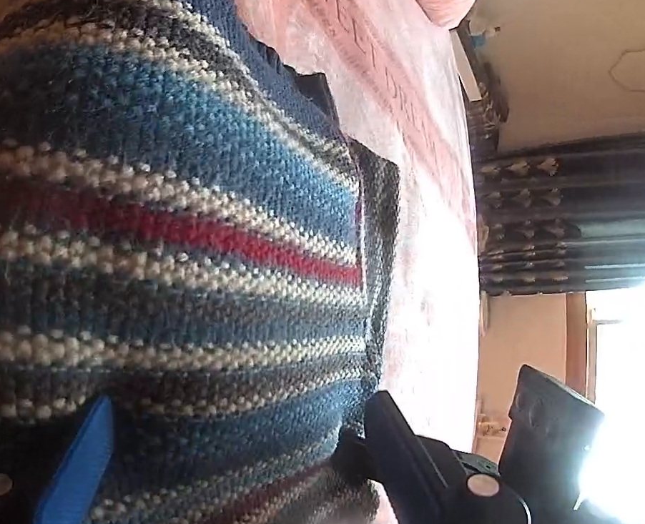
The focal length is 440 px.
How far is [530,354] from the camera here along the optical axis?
7.576ft

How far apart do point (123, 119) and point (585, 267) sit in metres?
2.678

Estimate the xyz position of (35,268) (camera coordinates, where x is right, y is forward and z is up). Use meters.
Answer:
(-0.057, 0.074, -0.001)

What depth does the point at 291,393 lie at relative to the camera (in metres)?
0.154

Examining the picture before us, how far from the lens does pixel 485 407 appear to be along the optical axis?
233.8 cm

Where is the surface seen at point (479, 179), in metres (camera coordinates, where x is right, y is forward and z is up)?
(1.057, 2.759, 0.546)

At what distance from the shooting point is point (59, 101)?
3.00 inches

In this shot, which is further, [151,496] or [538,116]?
[538,116]

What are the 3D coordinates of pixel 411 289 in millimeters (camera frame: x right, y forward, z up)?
(92, 444, -27)

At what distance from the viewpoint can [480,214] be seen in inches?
105.95

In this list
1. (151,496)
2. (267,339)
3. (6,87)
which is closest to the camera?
(6,87)

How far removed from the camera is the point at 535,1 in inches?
68.01

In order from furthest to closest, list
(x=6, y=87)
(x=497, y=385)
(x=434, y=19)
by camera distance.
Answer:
1. (x=497, y=385)
2. (x=434, y=19)
3. (x=6, y=87)

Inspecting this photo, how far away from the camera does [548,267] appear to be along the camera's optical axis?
2.347 metres

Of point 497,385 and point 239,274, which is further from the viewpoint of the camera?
point 497,385

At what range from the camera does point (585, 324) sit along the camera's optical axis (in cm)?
222.6

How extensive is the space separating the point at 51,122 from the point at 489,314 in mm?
2678

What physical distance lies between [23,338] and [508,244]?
2.747m

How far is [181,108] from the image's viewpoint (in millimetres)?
102

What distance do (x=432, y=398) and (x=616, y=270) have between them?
2.291m

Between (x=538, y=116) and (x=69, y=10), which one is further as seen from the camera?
(x=538, y=116)

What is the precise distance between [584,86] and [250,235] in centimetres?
286.0

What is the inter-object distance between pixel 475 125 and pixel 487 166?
429mm
